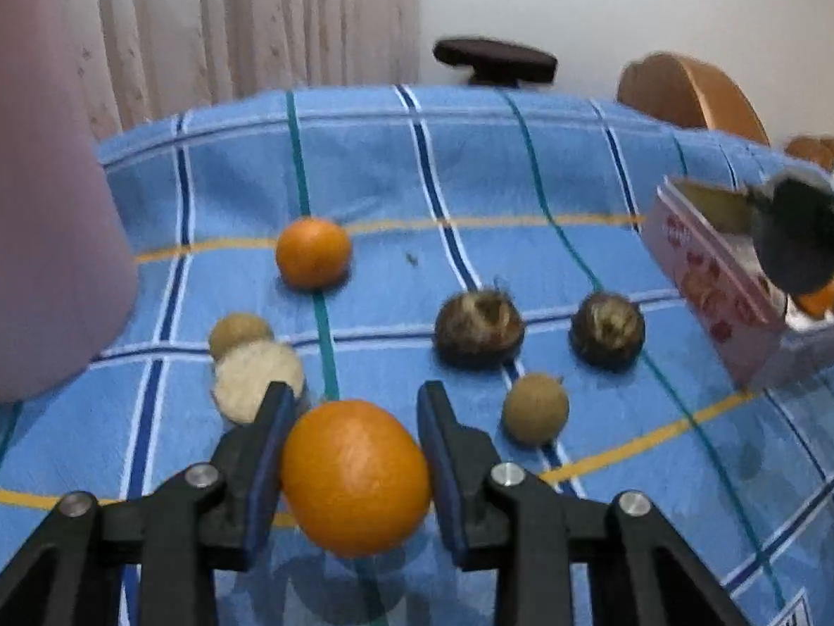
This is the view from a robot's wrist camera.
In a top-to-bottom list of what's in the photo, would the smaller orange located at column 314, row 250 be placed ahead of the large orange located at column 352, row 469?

Yes

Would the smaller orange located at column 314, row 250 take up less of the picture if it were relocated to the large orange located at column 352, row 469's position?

No

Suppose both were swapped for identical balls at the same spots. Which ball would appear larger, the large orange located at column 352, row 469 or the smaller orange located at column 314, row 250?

The large orange

